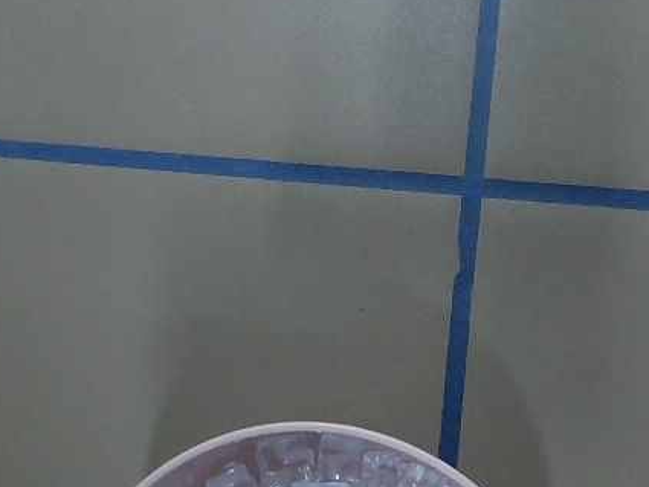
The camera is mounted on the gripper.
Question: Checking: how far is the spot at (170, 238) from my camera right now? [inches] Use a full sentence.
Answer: The spot at (170, 238) sits 15.0in from the camera.

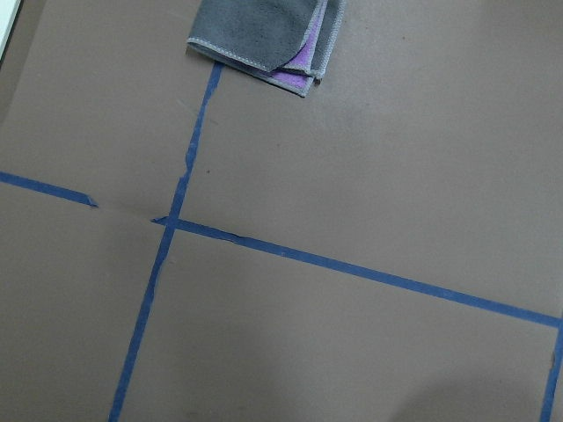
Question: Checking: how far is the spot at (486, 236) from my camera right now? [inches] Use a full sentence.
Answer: The spot at (486, 236) sits 16.0in from the camera.

